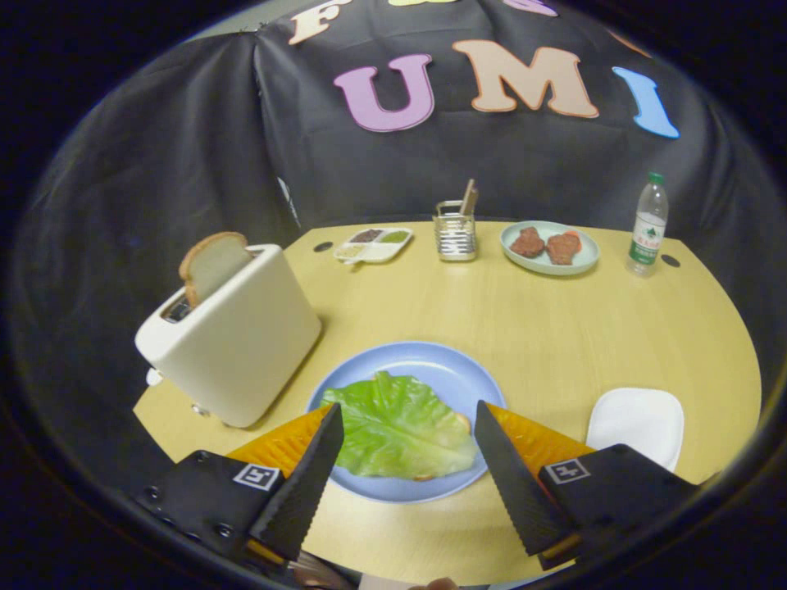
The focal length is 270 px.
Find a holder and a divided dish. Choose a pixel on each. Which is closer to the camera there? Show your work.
Holder: pixel (456, 231), depth ≈ 49.0 cm
Divided dish: pixel (374, 243), depth ≈ 62.7 cm
Depths: 49.0 < 62.7
Closer to the camera: holder
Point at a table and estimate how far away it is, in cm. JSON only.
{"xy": [537, 328], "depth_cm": 35.0}
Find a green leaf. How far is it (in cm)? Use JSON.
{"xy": [398, 422], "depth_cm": 24.1}
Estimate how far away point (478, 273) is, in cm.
48.5
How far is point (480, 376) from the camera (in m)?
0.273
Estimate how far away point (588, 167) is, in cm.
54.8
